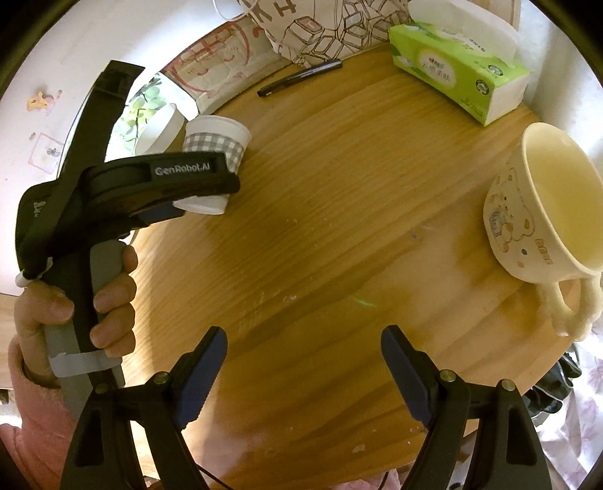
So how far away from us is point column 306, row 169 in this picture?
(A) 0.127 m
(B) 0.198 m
(B) 0.198 m
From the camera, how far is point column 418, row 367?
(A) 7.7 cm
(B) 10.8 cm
(A) 7.7 cm
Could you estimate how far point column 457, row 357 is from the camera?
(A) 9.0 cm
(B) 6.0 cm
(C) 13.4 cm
(C) 13.4 cm
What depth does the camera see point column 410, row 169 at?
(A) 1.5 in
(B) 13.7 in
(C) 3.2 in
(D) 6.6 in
(D) 6.6 in
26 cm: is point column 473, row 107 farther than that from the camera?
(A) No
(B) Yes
(A) No
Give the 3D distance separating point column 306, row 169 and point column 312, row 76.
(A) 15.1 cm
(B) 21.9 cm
(A) 15.1 cm
